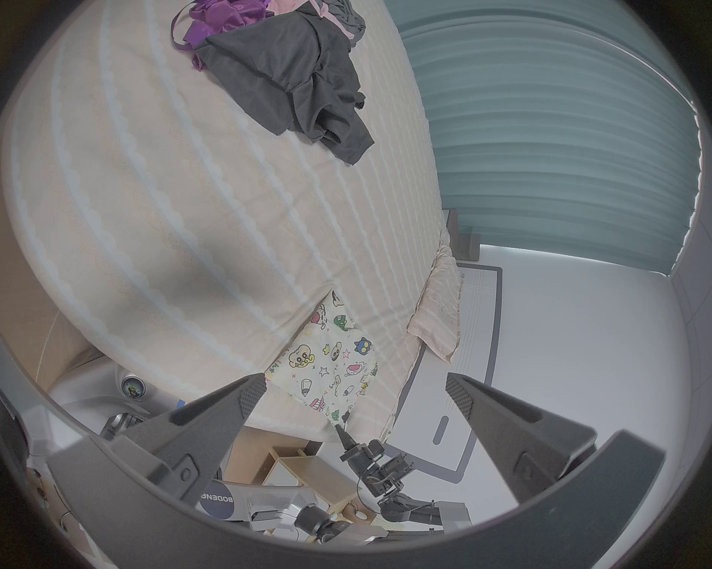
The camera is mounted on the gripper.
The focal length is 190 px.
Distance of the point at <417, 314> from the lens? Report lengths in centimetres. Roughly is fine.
90cm.
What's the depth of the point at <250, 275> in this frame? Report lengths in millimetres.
260mm.
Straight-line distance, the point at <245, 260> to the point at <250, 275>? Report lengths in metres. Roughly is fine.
0.02m.
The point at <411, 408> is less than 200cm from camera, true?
Yep.
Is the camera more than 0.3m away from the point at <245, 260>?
Nope.
